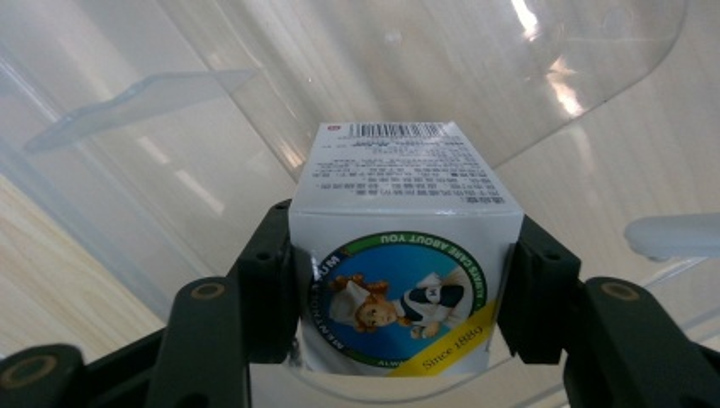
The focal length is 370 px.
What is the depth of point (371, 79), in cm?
15.2
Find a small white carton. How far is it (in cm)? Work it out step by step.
Pixel: (406, 213)
Opposite edges: (296, 249), (508, 249)
Span in pixels = 508 - 296 = 212 px
Physical span ≈ 4.4 cm
Depth = focal length · physical span / span in pixels = 370 · 4.4 / 212 = 7.7 cm
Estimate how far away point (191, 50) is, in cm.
14.5
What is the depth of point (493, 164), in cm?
17.0
